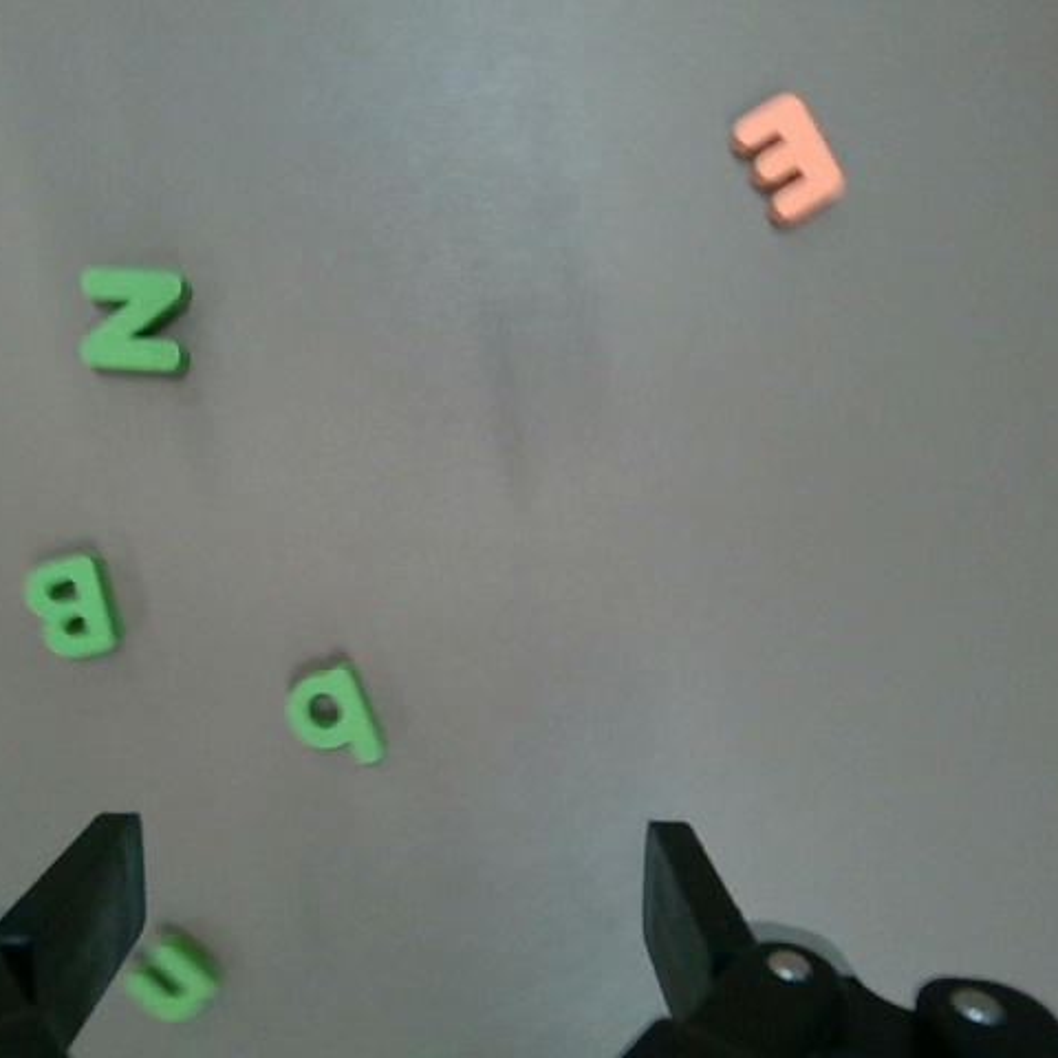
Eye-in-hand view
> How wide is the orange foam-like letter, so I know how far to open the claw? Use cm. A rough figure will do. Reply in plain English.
The orange foam-like letter: about 2 cm.
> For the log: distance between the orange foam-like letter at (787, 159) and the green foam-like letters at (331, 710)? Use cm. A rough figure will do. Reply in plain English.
My estimate is 22 cm.
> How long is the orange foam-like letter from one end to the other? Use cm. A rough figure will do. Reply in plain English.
It measures roughly 3 cm.
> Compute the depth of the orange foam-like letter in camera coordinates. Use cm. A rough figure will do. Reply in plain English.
25 cm from the camera.
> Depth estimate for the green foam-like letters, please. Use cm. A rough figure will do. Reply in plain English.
It's about 28 cm away.
